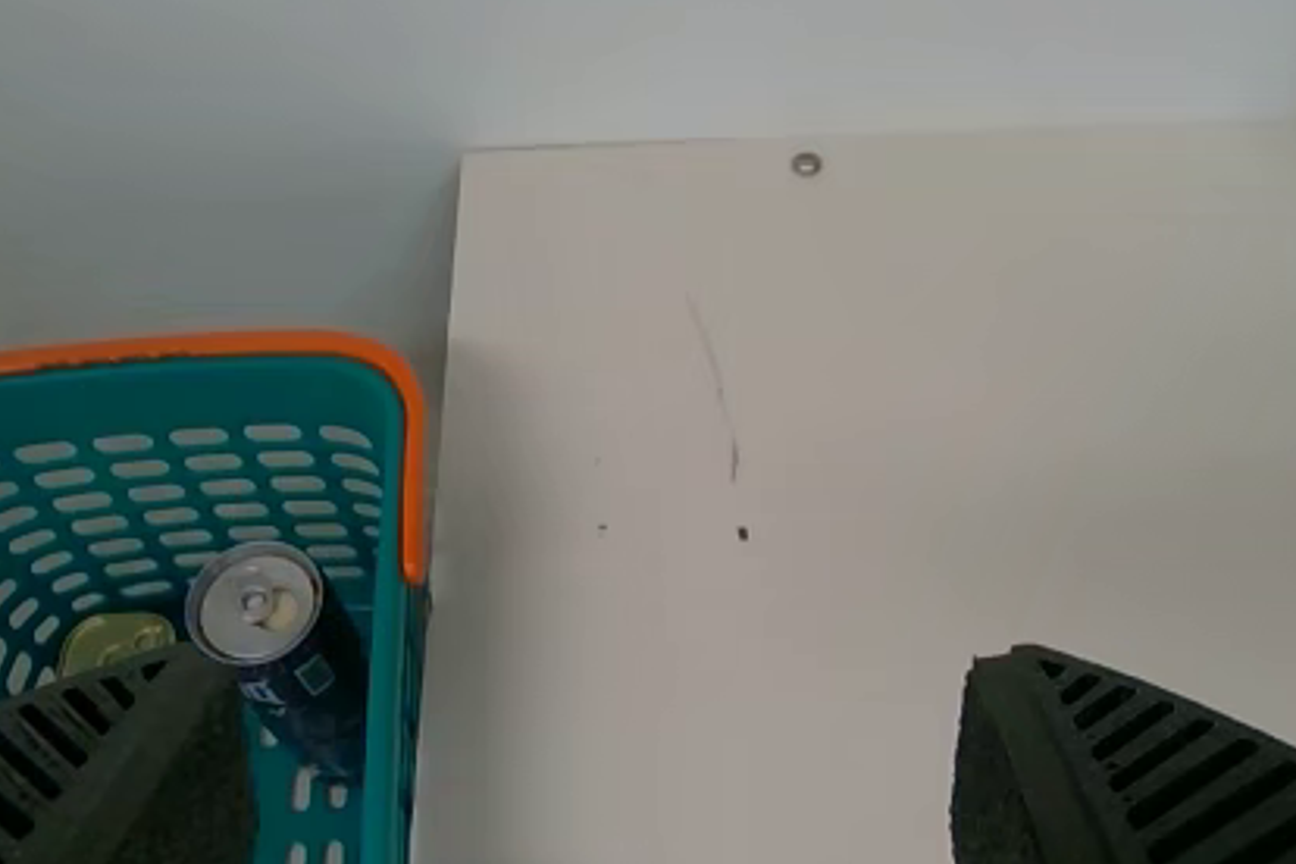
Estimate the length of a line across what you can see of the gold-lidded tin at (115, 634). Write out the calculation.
True size ~ 5.1 cm
Edge pixels: (61, 652), (166, 619)
Apparent size = sqrt((166 - 61)**2 + (652 - 619)**2) = 110 px
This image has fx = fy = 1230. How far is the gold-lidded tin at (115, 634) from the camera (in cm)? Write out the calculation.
Depth = focal length * true size / apparent size = 1230 * 5.1 / 110 = 57.0 cm
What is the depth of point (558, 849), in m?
0.448
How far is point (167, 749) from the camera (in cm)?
10.2
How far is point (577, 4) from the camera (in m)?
0.537
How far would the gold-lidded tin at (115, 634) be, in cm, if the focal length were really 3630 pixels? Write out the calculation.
Depth = focal length * true size / apparent size = 3630 * 5.1 / 110 = 168.3 cm
